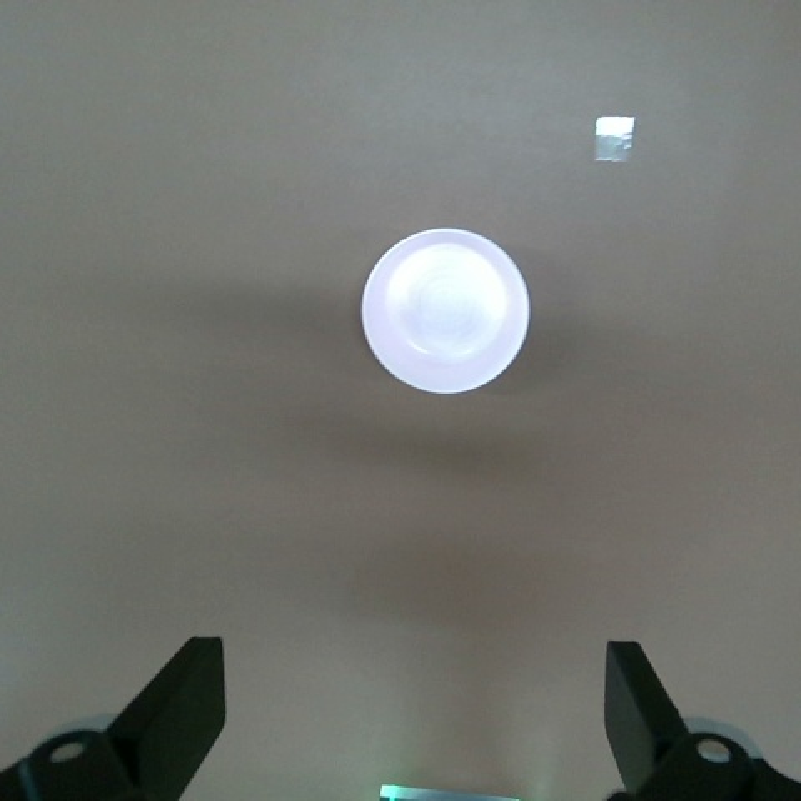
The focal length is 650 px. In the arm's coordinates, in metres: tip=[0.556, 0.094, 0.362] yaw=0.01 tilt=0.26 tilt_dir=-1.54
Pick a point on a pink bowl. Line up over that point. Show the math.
Pink bowl: at (446, 311)
Spot straight below the gripper: (442, 325)
Gap right in the picture ≈ 0.003 m
Gap up in the picture ≈ 0.012 m
Picture right, in the arm's axes = (cos(yaw), sin(yaw)) = (cos(0.01), sin(0.01)) = (1.000, 0.010)
Picture up, in the arm's axes = (-sin(yaw), cos(yaw)) = (-0.010, 1.000)
Move = gap right · picture right + gap up · picture up = 0.003 · (1.000, 0.010) + 0.012 · (-0.010, 1.000) = (0.003, 0.012) m
New position = tip + move = (0.556, 0.094) + (0.003, 0.012) = (0.559, 0.106) m
Length of the move = √(0.003² + 0.012²) = 0.012 m
Lined up to begin with (within 0.02 m)? 0.012 < 0.02, so yes
